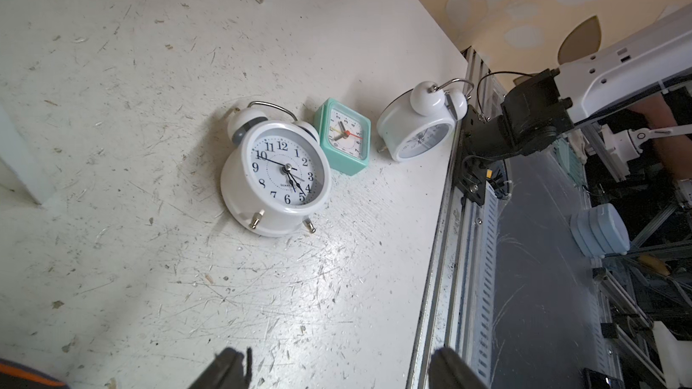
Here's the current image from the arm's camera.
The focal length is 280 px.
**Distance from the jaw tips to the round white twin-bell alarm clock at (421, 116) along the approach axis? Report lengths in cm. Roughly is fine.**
25 cm.

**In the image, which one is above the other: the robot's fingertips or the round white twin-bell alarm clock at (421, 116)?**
The round white twin-bell alarm clock at (421, 116).

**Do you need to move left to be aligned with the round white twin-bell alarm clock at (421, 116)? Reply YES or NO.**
NO.

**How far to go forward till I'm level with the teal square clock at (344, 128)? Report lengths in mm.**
246 mm.

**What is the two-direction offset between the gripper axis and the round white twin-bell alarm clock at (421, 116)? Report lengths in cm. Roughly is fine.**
Right by 9 cm, up by 3 cm.

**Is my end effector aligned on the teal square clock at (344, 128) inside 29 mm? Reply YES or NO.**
YES.

